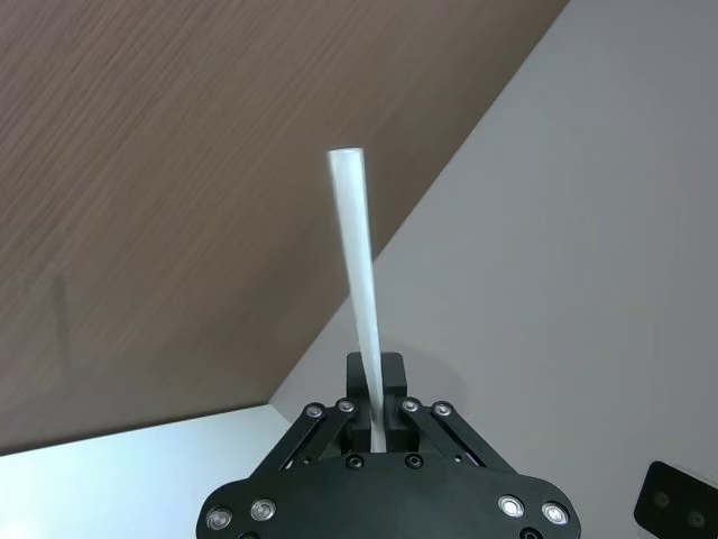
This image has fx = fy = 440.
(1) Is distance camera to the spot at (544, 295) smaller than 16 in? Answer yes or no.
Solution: no
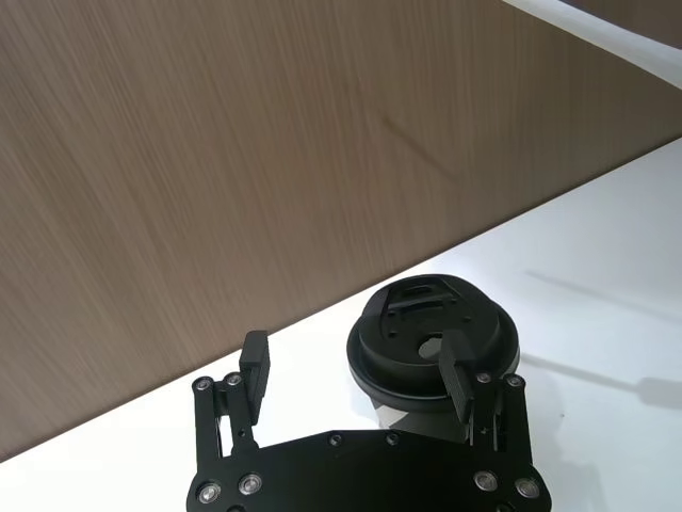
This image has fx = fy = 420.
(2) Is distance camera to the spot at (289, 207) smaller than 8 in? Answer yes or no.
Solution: no
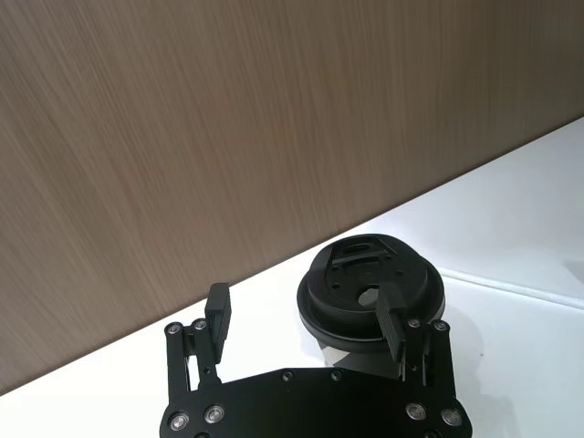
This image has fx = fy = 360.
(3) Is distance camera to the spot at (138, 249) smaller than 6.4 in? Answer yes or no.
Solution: no
